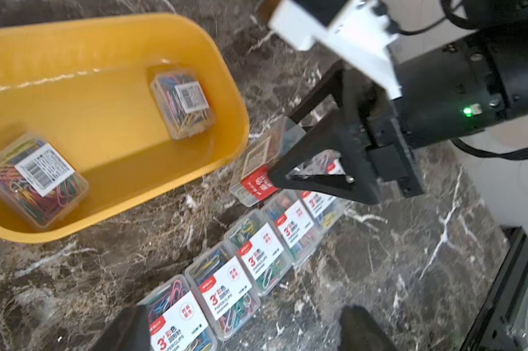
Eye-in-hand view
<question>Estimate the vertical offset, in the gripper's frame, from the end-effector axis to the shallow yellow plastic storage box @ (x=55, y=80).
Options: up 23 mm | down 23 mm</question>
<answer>down 23 mm</answer>
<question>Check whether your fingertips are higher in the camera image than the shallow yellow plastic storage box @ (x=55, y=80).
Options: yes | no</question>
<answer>no</answer>
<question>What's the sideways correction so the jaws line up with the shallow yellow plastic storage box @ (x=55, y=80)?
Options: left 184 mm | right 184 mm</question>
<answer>left 184 mm</answer>
